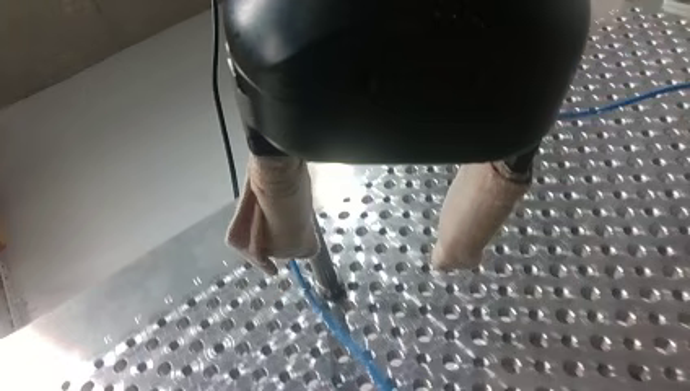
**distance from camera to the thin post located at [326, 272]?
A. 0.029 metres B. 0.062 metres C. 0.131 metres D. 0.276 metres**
D.

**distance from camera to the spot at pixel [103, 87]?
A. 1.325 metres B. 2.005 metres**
B.

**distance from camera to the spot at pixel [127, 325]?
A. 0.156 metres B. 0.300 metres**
B.

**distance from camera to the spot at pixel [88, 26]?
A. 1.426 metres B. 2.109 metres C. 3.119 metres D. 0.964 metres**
B.

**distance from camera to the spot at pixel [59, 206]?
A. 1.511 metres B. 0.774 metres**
A.

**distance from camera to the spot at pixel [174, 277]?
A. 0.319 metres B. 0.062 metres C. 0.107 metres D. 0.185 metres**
A.

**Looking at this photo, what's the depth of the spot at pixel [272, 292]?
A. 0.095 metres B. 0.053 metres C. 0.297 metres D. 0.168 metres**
C.

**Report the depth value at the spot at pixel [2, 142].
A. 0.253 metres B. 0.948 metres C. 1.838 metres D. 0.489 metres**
C.

